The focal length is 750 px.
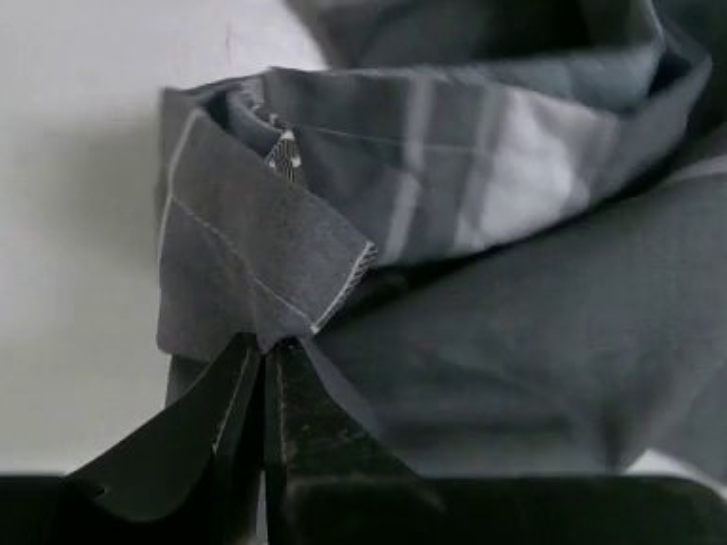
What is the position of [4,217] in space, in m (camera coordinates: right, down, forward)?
(-0.120, -0.018, 0.237)

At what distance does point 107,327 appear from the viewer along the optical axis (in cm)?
25.1

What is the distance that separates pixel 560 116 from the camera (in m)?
0.21

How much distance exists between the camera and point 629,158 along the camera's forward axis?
0.23m

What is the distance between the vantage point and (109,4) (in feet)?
0.79

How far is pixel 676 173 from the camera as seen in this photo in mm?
251

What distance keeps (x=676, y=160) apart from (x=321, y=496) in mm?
251

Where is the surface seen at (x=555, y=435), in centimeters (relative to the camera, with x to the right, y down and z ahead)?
(6.6, 5.6, 26.4)

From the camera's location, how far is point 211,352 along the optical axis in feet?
0.52

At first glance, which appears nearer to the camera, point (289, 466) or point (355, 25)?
point (289, 466)

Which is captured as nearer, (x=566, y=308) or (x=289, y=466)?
(x=289, y=466)

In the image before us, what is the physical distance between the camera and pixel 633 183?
241 millimetres

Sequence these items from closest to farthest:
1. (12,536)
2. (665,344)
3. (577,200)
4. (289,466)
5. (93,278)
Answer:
(12,536) → (289,466) → (577,200) → (93,278) → (665,344)

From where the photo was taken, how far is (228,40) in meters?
0.25

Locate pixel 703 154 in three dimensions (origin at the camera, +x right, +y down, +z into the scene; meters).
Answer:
(0.111, -0.039, 0.255)

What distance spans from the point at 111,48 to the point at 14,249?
0.07 m

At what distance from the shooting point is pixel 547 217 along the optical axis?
0.23m

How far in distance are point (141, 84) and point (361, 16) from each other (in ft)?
0.27

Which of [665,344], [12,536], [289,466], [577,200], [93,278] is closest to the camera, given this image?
[12,536]

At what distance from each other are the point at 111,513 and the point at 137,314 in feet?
0.73

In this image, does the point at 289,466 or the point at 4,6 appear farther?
the point at 4,6

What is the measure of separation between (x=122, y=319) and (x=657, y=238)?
0.592ft

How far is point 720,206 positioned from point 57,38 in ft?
0.74
